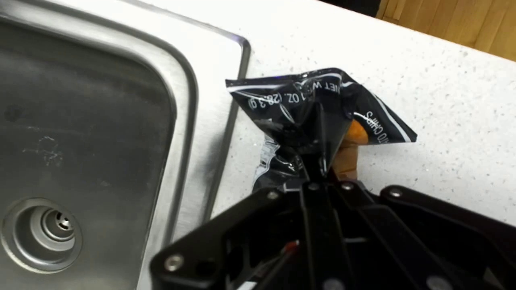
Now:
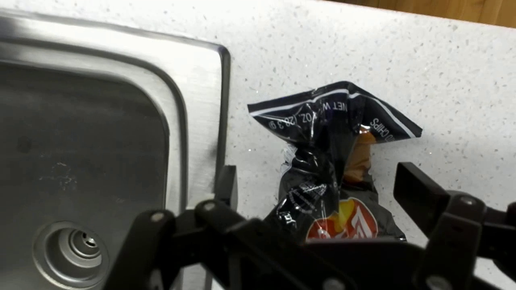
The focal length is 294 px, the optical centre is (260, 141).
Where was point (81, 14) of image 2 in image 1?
out of view
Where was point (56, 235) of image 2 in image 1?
[29, 212]
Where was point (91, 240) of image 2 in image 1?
[65, 222]
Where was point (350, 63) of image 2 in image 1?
[364, 73]
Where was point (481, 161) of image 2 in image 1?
[473, 183]
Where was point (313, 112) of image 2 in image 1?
moved
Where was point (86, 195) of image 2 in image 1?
[70, 174]
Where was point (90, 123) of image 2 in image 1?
[87, 100]
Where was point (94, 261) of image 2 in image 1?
[65, 245]
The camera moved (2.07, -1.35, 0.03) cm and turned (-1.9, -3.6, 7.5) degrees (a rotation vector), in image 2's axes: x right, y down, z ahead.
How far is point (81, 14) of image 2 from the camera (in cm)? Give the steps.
Match in image 1: out of view, so can't triangulate
Estimated depth ~ 23.0 cm
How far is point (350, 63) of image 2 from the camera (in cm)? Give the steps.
Match in image 1: (364, 73)
Lens distortion: small
Corrected for the turn = (364, 73) rotated by (1.9, 3.6, -7.5) degrees = (375, 46)
Shift in x = 375 - 350 = 25 px
Pixels from centre = 375 - 260 = 115 px
Depth = (focal length * move right - pixels from centre * move ahead) / shift = (294 * 2.07 - 115 * 0.03) / 25 = (608.58 - 3.45) / 25 = 605.13 / 25 = 24.2 cm
